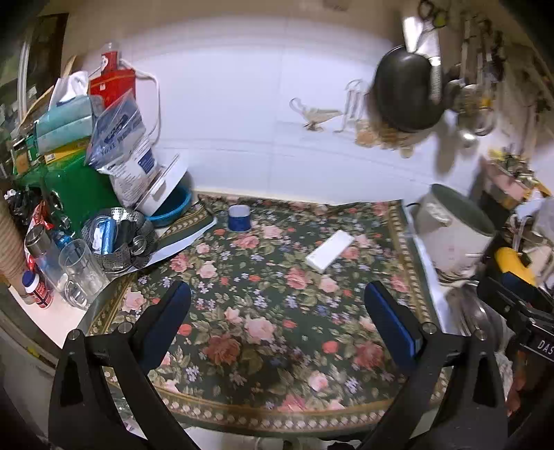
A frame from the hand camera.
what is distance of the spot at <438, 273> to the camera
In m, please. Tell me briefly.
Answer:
Maybe 0.42 metres.
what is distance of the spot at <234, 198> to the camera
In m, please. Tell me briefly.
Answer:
Maybe 0.60 metres.
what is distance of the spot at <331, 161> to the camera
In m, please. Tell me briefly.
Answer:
Maybe 0.53 metres.
